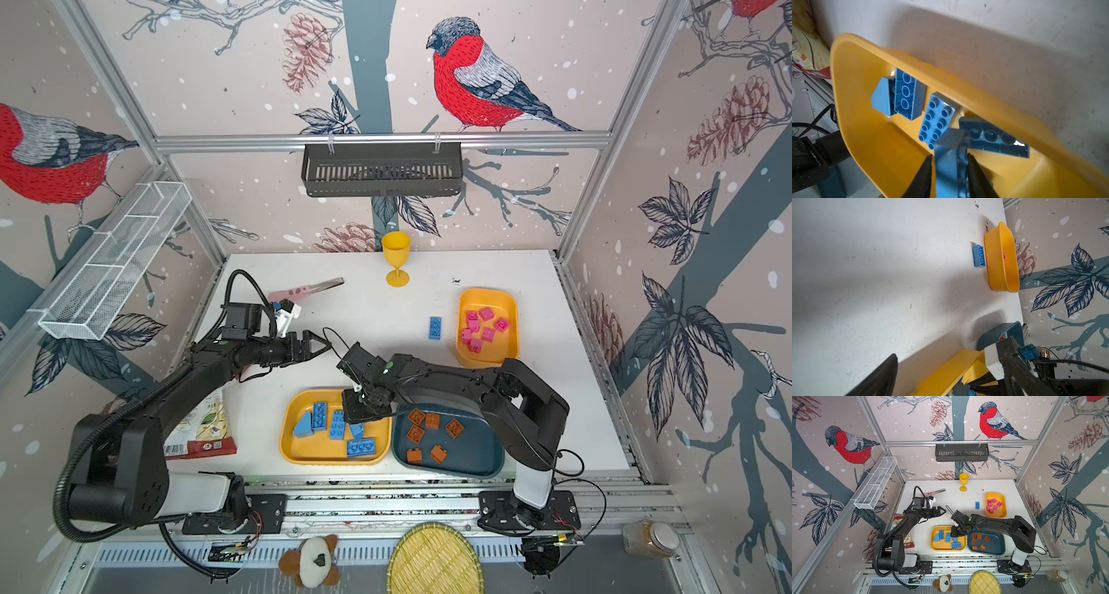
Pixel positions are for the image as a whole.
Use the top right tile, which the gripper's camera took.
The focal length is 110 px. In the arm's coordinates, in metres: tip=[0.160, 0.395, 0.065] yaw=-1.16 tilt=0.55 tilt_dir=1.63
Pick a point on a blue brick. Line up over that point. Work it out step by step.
Blue brick: pixel (946, 171)
Going straight down, the gripper lands at: (948, 160)
Offset right in the image: about 0.004 m
Offset up in the image: about 0.001 m
Image right, in the arm's axes = (cos(yaw), sin(yaw)) = (cos(-1.16), sin(-1.16)) = (0.399, -0.917)
Image up, in the arm's axes = (-sin(yaw), cos(yaw)) = (0.917, 0.399)
Move = offset right * image right + offset up * image up = 0.004 * (0.399, -0.917) + 0.001 * (0.917, 0.399) = (0.003, -0.003) m
New position = tip + move = (0.160, 0.395) + (0.003, -0.003) = (0.163, 0.392) m
Length of the move = sqrt(0.003^2 + (-0.003)^2) = 0.004 m
Already lined up (within 0.02 m)? 0.004 < 0.02, so yes
